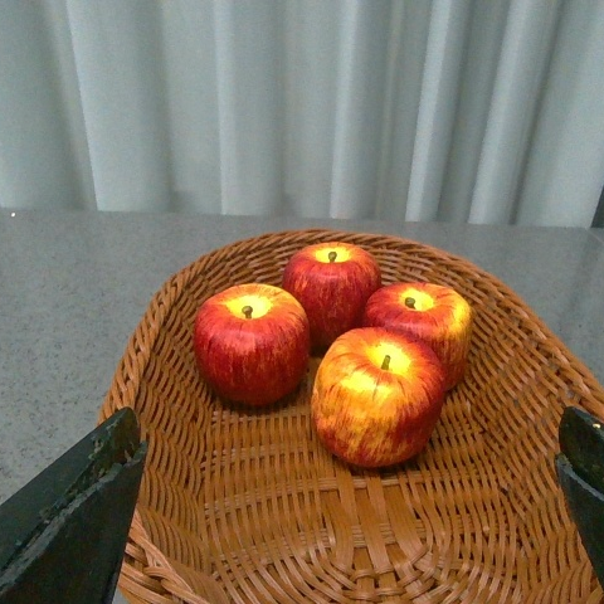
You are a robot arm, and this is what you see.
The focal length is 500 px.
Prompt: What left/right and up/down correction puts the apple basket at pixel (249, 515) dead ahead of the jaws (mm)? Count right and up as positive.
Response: (-31, -139)

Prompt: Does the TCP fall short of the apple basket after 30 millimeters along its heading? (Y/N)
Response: Y

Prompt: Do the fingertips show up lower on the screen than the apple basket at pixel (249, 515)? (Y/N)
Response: N

